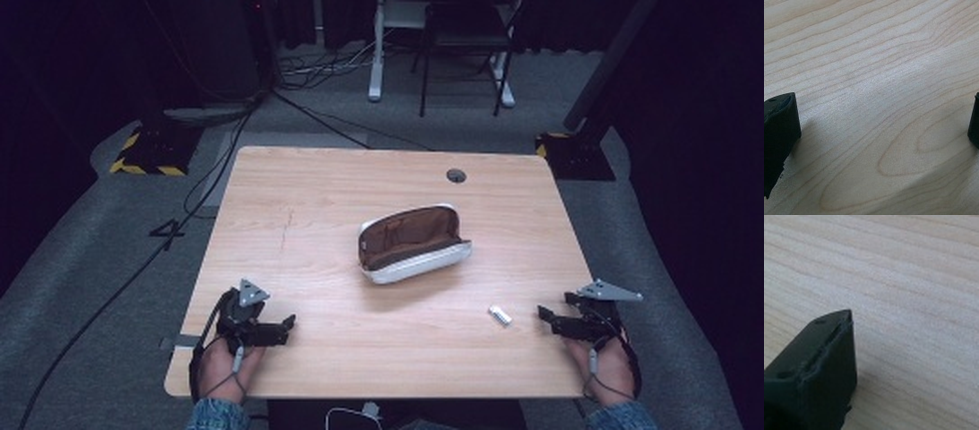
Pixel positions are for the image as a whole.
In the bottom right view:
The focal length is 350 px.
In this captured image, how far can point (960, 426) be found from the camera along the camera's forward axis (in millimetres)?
97

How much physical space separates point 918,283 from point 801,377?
67 millimetres

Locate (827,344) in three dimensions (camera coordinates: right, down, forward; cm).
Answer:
(-0.9, 0.5, 7.8)

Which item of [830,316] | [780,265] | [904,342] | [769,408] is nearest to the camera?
[769,408]

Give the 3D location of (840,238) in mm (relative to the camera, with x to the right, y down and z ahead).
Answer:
(-11, -32, 137)

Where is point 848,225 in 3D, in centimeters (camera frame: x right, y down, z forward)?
(-0.9, -3.8, 13.9)

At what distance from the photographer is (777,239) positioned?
0.14 m

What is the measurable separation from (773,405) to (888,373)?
0.05 meters

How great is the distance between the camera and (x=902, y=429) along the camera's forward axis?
0.10m

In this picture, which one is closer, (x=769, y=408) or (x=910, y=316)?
(x=769, y=408)

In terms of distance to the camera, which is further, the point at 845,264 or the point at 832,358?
the point at 845,264

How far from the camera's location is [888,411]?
0.338 feet

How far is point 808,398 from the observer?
0.218 feet

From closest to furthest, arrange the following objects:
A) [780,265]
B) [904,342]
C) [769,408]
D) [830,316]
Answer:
[769,408] < [830,316] < [904,342] < [780,265]

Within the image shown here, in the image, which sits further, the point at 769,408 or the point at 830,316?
the point at 830,316

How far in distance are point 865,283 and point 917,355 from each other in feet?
0.11

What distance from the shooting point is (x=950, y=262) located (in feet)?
0.40

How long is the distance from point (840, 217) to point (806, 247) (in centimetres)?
1.9

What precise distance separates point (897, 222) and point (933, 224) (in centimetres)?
1.4

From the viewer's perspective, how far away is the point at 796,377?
65mm

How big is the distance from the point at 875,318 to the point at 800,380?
0.184 feet

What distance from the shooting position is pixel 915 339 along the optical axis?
11.2 centimetres

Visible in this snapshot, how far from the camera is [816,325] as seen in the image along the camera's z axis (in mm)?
86
